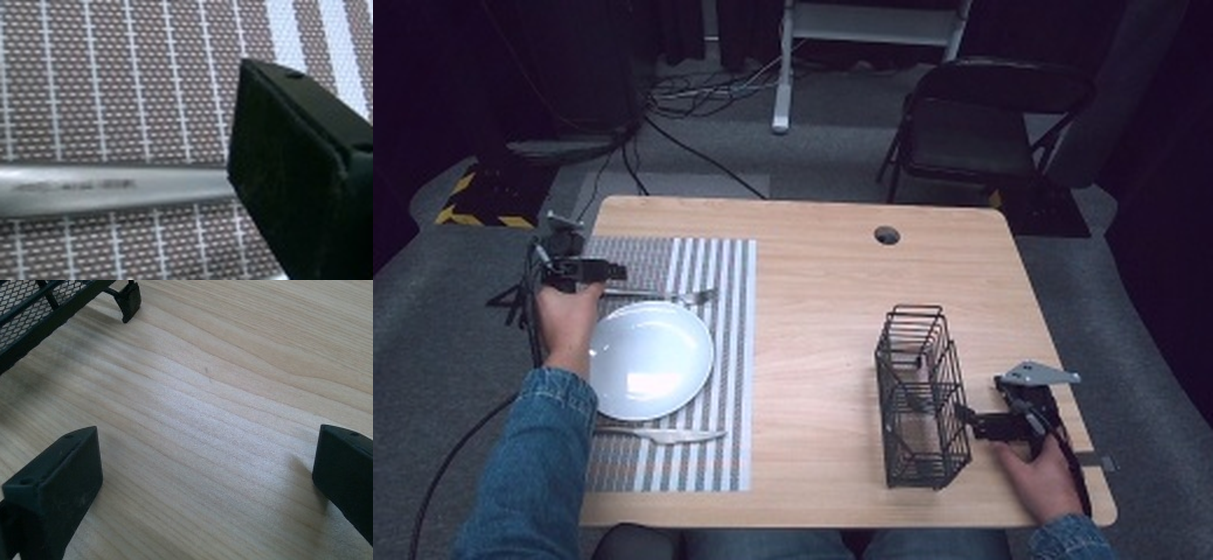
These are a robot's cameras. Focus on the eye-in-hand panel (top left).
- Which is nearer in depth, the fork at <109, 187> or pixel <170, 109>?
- The fork at <109, 187> sits closer.
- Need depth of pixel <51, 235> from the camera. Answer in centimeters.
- Approximately 13.6 centimeters.
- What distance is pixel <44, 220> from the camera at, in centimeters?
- Around 13.6 centimeters.
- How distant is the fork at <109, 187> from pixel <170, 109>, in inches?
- About 1.3 inches.
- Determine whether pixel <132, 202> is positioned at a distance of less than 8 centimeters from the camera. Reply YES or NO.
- NO.
